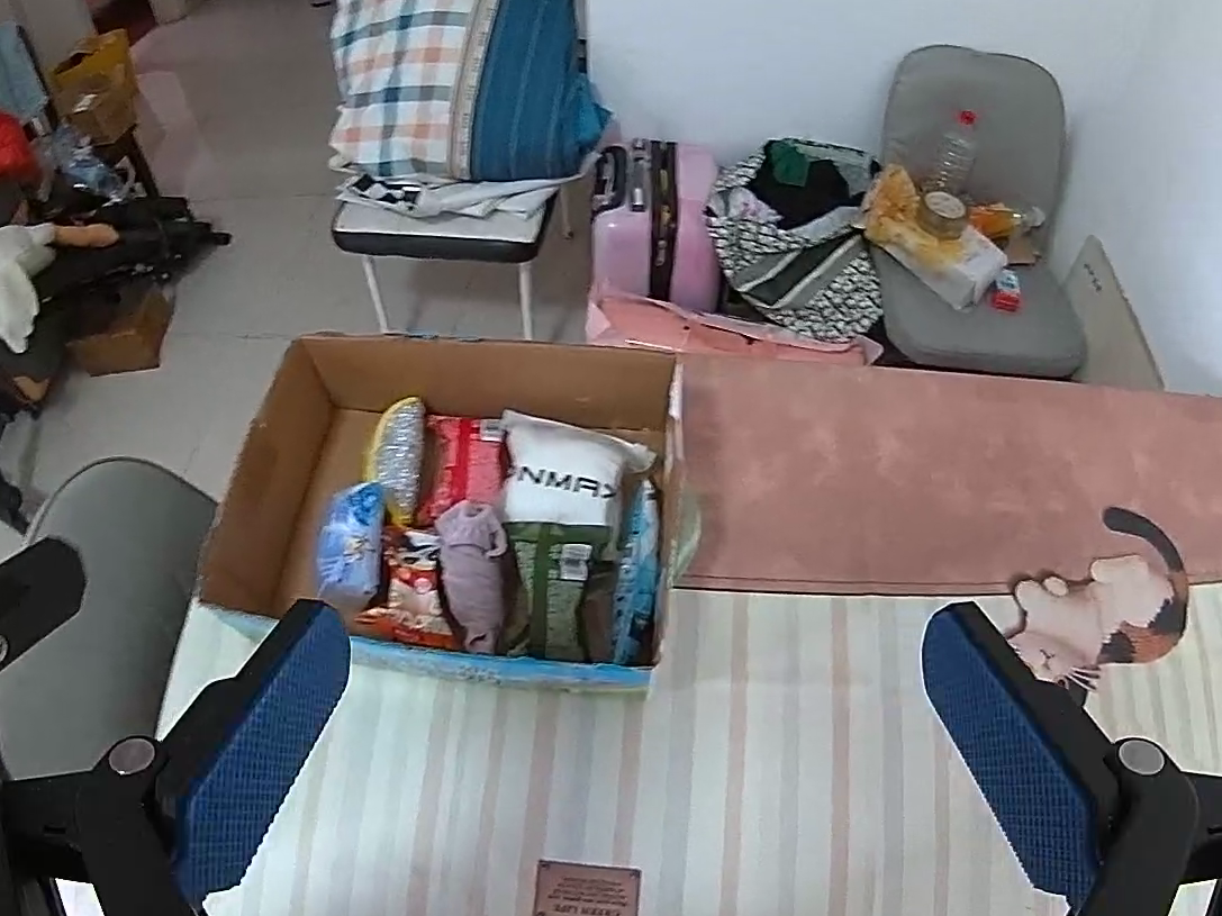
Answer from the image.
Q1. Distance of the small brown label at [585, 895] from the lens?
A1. Roughly 41.3 cm.

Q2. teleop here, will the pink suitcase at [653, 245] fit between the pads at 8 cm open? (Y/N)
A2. N.

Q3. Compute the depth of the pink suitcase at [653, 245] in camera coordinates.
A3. Roughly 119.6 cm.

